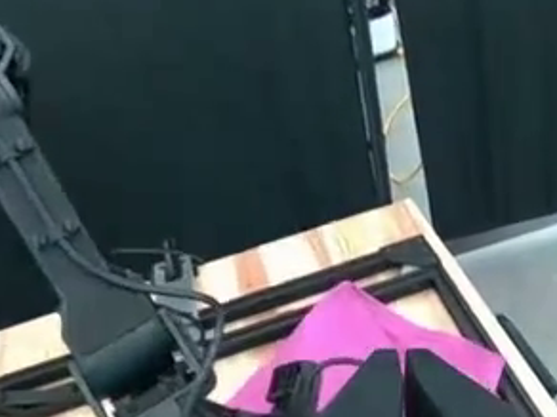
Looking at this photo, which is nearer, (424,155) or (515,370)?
(515,370)

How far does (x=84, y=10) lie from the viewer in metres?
1.231

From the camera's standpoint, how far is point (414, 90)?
5.104 ft

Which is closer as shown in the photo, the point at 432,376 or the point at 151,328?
the point at 432,376

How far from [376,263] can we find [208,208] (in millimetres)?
782

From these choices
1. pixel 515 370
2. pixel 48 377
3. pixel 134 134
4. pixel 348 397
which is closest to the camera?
pixel 348 397

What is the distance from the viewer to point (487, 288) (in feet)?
5.562

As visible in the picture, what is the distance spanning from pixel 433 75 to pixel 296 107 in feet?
1.251

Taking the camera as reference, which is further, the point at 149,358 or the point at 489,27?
the point at 489,27

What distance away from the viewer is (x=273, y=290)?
2.529ft

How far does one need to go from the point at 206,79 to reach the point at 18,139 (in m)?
0.934

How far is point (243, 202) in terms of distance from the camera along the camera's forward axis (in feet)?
4.918

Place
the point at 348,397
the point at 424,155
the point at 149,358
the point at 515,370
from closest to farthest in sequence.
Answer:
the point at 348,397 → the point at 149,358 → the point at 515,370 → the point at 424,155

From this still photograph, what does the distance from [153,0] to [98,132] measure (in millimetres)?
295

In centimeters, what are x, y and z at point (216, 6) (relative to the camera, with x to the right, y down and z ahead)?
(-11.8, -39.6, 127.4)

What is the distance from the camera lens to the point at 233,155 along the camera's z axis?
1.435 metres

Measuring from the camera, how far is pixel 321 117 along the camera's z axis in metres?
1.433

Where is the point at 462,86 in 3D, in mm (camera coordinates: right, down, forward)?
(468, -307, 1555)

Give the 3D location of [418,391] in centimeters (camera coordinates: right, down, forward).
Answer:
(2.0, 2.6, 8.4)

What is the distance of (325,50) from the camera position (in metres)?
1.359

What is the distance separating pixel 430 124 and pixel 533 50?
0.307 m

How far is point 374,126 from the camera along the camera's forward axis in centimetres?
145.7

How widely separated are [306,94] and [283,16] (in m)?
0.175
